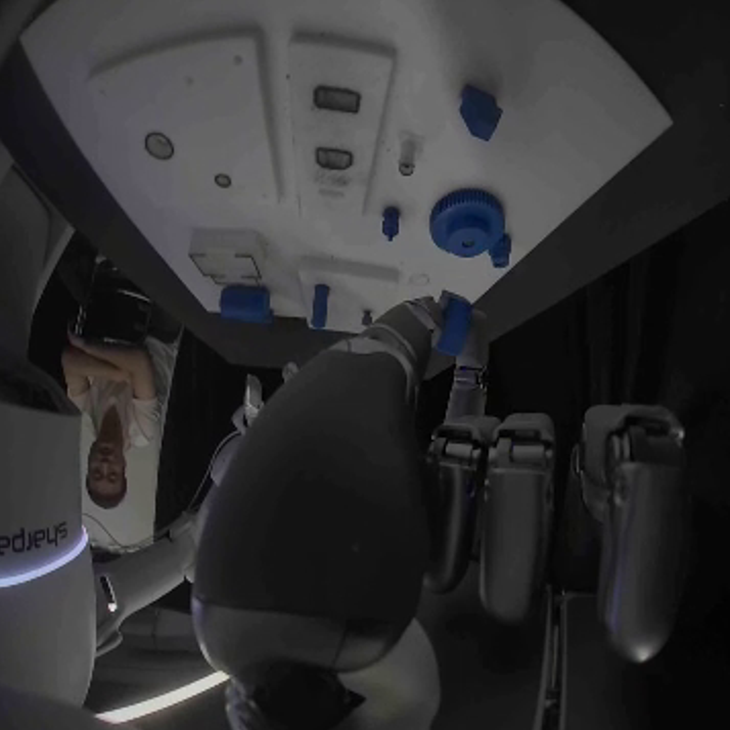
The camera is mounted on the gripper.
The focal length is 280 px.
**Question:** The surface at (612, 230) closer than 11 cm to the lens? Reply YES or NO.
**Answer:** NO.

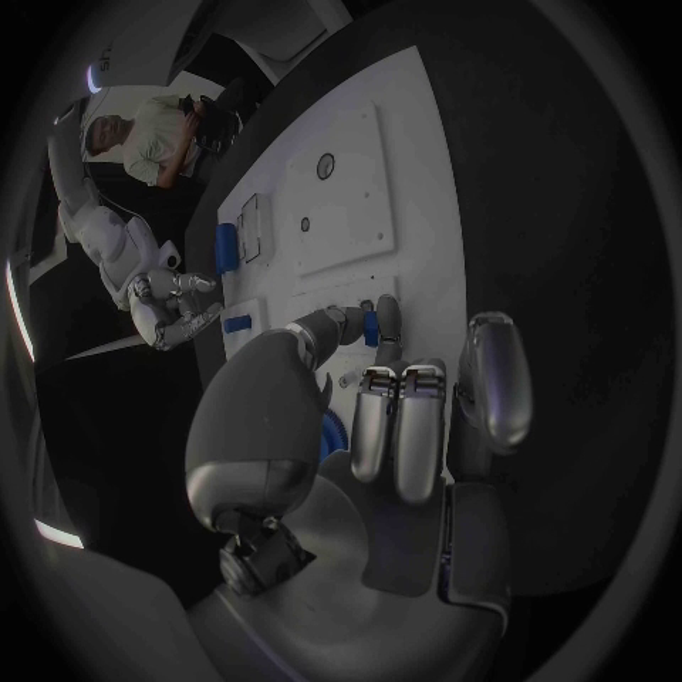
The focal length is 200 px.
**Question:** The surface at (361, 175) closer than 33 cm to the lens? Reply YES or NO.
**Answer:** YES.

